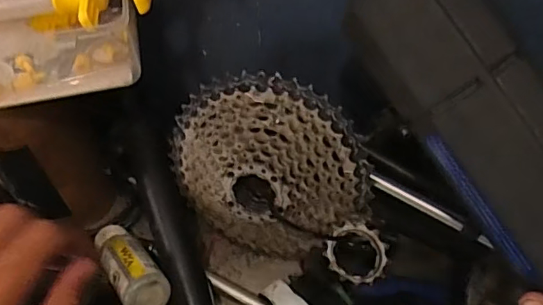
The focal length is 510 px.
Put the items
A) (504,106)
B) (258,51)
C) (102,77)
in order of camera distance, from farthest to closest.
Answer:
(258,51) → (102,77) → (504,106)

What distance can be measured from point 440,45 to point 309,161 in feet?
0.460

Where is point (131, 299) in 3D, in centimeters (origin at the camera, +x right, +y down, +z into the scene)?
(-10.3, 10.8, 37.6)

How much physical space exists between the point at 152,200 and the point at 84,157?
7.0cm

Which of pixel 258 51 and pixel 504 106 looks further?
pixel 258 51

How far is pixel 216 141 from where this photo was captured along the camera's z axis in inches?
15.19

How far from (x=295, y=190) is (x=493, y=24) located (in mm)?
175

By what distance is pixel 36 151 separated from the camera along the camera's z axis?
39.0 centimetres

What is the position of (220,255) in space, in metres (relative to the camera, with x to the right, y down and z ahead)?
(-0.045, 0.091, 0.450)

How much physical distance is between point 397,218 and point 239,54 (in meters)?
0.193

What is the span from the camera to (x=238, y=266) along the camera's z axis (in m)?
0.442

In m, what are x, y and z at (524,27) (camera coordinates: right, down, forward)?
(0.163, -0.080, 0.333)

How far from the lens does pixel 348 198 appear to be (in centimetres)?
38.3

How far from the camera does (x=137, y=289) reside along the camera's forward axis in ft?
1.235

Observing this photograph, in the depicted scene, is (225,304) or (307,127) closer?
(307,127)

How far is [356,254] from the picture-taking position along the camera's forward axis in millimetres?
414

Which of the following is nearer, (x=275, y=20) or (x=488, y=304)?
(x=488, y=304)

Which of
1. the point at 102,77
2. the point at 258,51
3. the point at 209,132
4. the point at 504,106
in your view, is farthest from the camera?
the point at 258,51

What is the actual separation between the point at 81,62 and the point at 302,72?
177mm

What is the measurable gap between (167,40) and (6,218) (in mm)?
201

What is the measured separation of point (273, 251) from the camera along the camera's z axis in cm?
43.0

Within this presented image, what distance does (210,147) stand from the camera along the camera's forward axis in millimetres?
390

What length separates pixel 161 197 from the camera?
42.4 cm
